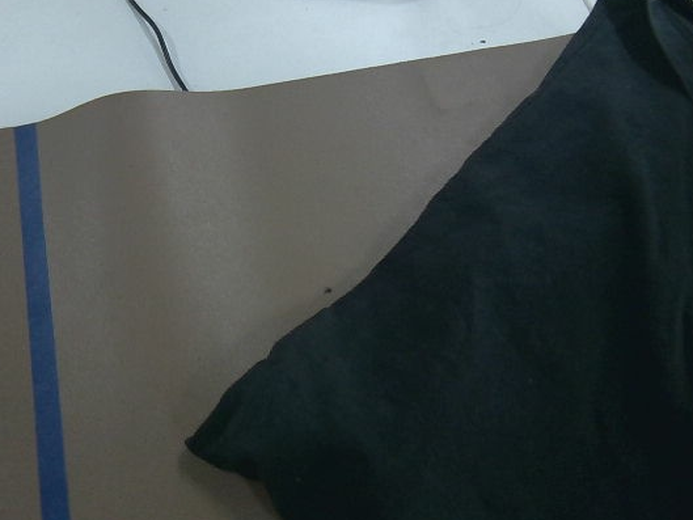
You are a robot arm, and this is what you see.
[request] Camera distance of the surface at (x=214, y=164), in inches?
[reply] about 11.4 in
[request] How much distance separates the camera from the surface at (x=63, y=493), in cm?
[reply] about 22.8 cm
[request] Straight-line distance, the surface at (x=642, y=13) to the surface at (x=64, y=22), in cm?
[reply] about 38.7 cm
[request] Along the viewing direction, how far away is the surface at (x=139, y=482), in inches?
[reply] about 9.2 in
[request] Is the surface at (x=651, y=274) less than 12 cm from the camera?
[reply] no
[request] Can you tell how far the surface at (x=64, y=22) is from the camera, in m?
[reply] about 0.443 m
